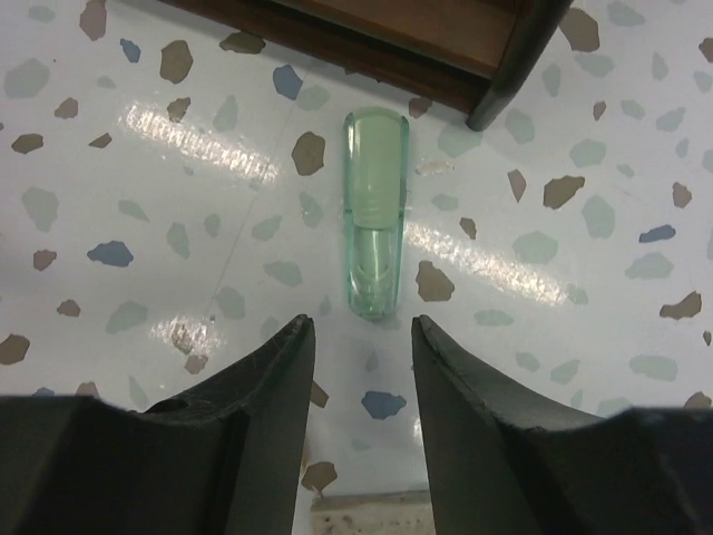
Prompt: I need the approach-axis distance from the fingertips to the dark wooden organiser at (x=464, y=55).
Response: 67 mm

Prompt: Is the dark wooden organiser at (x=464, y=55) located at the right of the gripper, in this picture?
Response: Yes

